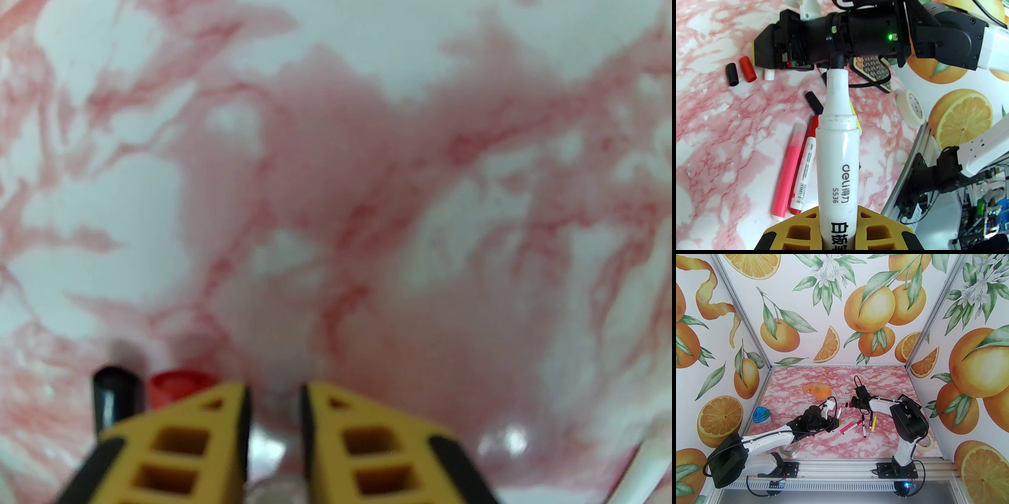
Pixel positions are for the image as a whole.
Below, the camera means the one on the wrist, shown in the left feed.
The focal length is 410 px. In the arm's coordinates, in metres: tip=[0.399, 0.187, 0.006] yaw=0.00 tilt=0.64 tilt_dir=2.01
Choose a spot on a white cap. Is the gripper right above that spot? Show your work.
White cap: at (275, 502)
Spot straight below the gripper: (292, 396)
Offset right in the picture ≈ -0.001 m
Offset up in the picture ≈ -0.030 m
Picture right, in the arm's axes = (cos(yaw), sin(yaw)) = (cos(0.00), sin(0.00)) = (1.000, 0.000)
Picture up, in the arm's axes = (-sin(yaw), cos(yaw)) = (0.000, 1.000)
Move = offset right * picture right + offset up * picture up = -0.001 * (1.000, 0.000) + (-0.030) * (0.000, 1.000) = (-0.001, -0.030) m
Target = tip + move = (0.399, 0.187) + (-0.001, -0.030) = (0.398, 0.157) m
Distance to move = sqrt((-0.001)^2 + (-0.030)^2) = 0.030 m
Lined up (within 0.02 m)? 0.030 >= 0.02, so no
